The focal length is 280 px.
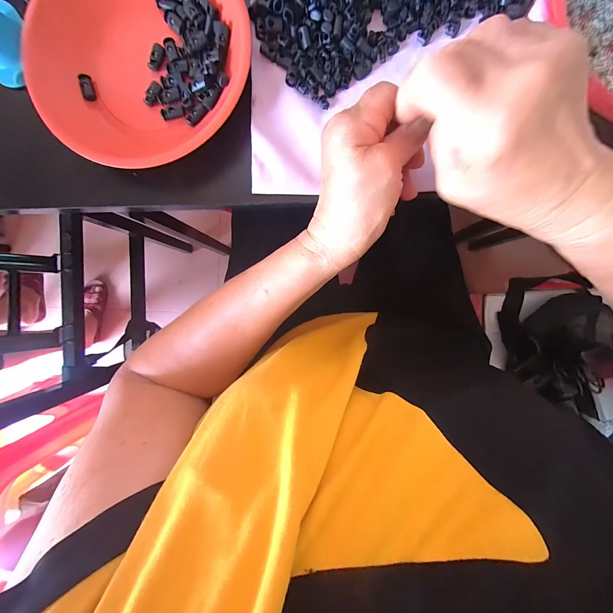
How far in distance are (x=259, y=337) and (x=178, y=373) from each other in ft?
0.245

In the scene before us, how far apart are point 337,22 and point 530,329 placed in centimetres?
52.2

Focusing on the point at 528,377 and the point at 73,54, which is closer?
the point at 73,54

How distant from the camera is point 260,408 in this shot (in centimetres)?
17.7

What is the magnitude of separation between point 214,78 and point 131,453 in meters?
0.302

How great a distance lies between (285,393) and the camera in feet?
0.598

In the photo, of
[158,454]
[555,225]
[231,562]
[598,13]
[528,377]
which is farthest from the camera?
[528,377]

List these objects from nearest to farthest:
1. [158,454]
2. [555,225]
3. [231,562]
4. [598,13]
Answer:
1. [231,562]
2. [555,225]
3. [158,454]
4. [598,13]

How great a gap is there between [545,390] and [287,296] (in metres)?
0.486

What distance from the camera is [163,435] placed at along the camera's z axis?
20.9 centimetres

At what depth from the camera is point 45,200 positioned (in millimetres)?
332

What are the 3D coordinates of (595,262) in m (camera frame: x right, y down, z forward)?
(0.182, -0.028, 0.171)

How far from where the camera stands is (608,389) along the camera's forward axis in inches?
18.46

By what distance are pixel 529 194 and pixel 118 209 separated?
755 millimetres

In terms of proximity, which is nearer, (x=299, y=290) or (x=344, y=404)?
(x=344, y=404)

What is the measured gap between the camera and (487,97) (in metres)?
0.124

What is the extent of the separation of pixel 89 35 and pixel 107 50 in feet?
0.049

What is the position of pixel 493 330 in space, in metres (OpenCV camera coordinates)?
(0.347, 0.045, 0.509)

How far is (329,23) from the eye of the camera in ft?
0.733

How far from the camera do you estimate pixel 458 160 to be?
148 millimetres

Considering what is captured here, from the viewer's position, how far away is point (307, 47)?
0.231 metres

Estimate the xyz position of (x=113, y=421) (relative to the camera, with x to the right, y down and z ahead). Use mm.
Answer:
(-144, 86, 209)

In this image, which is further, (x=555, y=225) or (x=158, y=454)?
(x=158, y=454)
